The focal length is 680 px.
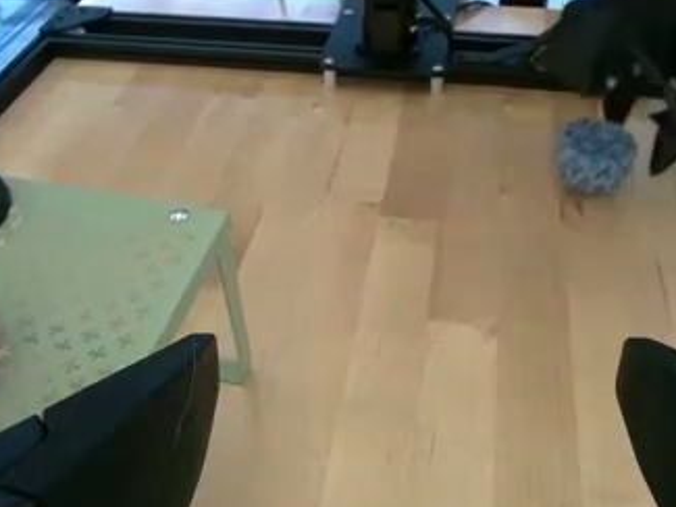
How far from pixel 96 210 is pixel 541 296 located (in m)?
0.301

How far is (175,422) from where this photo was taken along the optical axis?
0.291 ft

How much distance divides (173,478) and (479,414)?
344 mm

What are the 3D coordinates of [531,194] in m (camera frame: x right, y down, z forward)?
(0.160, -0.049, 0.554)

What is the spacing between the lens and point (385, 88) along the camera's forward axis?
2.207 ft

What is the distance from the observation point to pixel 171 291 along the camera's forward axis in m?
0.304

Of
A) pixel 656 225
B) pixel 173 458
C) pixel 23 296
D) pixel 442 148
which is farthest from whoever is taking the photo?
pixel 442 148

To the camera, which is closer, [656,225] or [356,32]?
[656,225]

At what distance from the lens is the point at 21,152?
61.6 centimetres

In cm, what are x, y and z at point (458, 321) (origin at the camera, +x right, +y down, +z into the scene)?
(8.3, 4.6, 46.1)

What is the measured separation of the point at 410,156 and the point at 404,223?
0.088m

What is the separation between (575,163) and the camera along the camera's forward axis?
0.540 metres

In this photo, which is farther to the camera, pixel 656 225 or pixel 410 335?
pixel 656 225

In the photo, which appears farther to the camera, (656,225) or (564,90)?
(564,90)

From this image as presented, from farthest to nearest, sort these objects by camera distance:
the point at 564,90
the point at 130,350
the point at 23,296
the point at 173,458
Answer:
the point at 564,90 → the point at 23,296 → the point at 130,350 → the point at 173,458

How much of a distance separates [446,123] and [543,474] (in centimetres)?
35.1

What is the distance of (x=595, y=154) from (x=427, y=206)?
0.466 feet

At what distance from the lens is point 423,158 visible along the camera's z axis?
590 millimetres

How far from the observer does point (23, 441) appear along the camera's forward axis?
69mm

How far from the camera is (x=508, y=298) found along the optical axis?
0.473 metres

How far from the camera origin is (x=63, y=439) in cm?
7.0

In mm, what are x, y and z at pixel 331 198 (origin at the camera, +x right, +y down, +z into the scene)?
(-5, -46, 557)

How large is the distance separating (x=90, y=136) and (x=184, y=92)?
0.105 m
